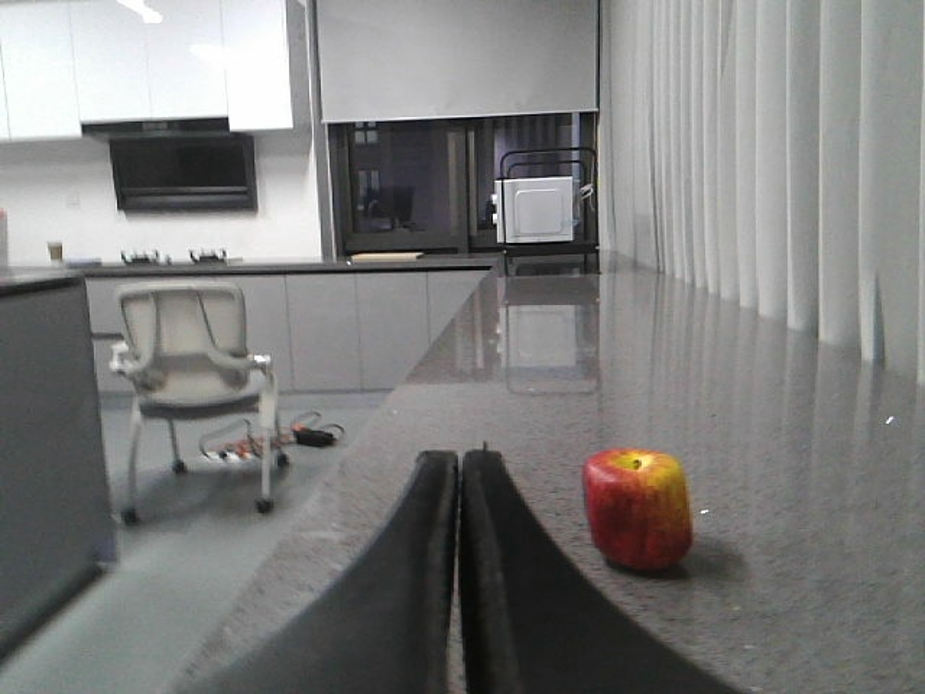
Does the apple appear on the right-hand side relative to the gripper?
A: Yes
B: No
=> A
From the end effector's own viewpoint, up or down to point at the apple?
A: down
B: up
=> A
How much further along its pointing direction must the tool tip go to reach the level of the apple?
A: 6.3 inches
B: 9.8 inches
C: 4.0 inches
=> B
